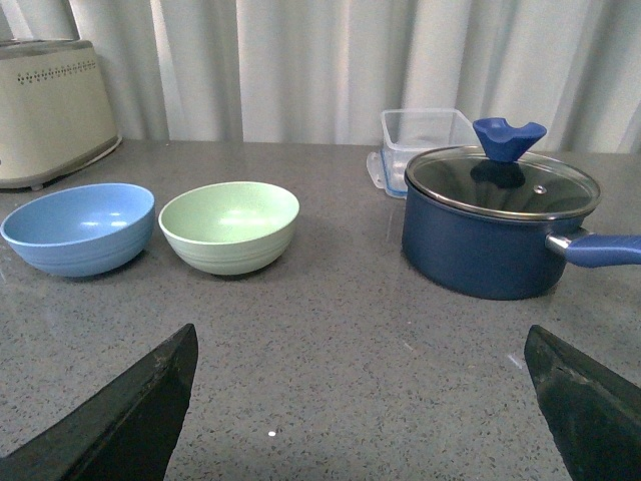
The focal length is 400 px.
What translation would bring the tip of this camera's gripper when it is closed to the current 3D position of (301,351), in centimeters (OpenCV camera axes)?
(-2.3, 5.9, 20.6)

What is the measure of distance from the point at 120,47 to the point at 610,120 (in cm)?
89.5

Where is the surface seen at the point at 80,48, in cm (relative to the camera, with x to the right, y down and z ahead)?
(-38.8, -31.7, 63.7)

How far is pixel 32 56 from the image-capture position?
539 millimetres

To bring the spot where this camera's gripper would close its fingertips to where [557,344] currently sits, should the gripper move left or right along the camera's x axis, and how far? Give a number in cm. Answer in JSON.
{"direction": "right", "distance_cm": 4.6}

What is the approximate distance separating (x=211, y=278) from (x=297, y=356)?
13.5cm

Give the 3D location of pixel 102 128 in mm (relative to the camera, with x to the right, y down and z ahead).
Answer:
(-389, -208, 705)

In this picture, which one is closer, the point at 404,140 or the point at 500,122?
the point at 500,122

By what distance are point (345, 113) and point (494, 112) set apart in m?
0.275

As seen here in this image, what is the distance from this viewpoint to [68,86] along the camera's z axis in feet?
2.012

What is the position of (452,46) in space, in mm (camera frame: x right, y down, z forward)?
(216, -328, 654)

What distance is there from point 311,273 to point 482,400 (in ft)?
0.630

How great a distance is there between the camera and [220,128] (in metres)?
0.784

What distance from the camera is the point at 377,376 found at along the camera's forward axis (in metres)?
0.285

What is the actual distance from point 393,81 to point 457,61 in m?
0.112

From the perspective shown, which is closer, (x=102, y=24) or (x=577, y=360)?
(x=577, y=360)

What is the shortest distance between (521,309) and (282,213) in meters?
0.249

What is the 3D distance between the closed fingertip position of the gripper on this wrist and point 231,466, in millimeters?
177

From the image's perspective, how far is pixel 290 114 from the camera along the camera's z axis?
76.1 centimetres

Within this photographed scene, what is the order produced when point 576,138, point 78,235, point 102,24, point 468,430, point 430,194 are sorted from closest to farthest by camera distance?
point 468,430, point 430,194, point 78,235, point 102,24, point 576,138

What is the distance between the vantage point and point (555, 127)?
2.414 feet

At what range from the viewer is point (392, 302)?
35.8cm

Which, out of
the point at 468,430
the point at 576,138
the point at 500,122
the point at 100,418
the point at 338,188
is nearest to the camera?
the point at 100,418

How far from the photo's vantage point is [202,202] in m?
0.436

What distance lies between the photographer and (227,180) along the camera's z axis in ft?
2.003

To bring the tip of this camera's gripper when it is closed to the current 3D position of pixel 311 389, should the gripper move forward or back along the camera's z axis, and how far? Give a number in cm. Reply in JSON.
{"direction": "forward", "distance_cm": 17.5}

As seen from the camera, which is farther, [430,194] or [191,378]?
[430,194]
